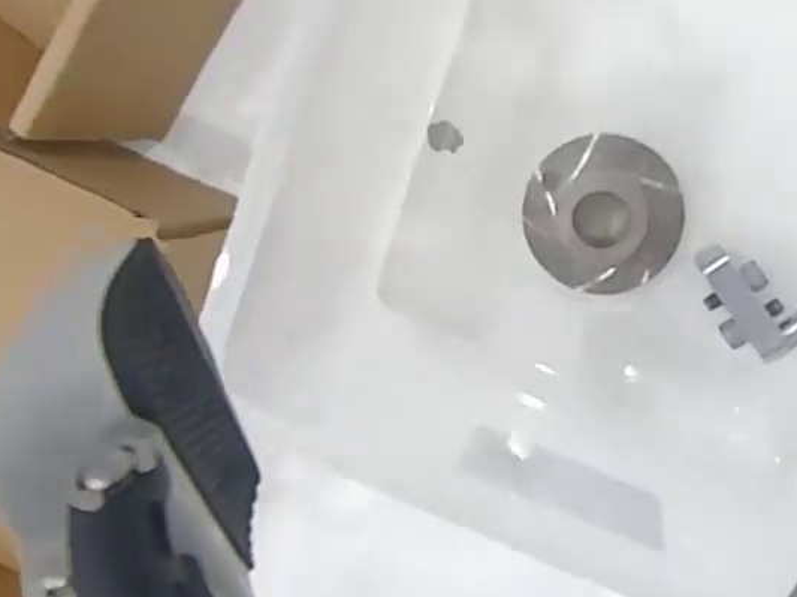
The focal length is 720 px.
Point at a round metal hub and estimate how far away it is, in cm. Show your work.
Position in the image: (603, 211)
Edges: (522, 213), (684, 213)
Span in pixels = 684 - 522 = 162 px
Actual span: about 5.4 cm
Depth = focal length * actual span / span in pixels = 720 * 5.4 / 162 = 24.0 cm
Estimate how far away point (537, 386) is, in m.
0.267
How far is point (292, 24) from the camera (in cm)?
25.8
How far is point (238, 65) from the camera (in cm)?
26.5
